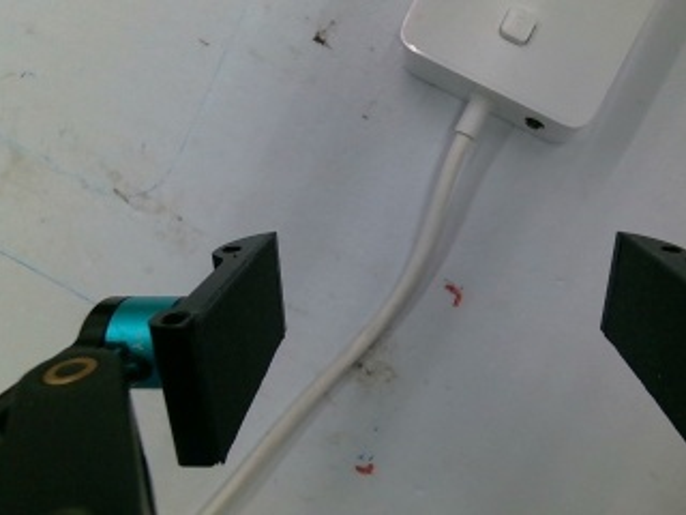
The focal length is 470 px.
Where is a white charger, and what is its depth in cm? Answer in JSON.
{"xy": [530, 52], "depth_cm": 18.4}
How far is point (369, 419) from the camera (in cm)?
22.7
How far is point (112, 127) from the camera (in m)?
0.23
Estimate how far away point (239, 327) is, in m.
0.09
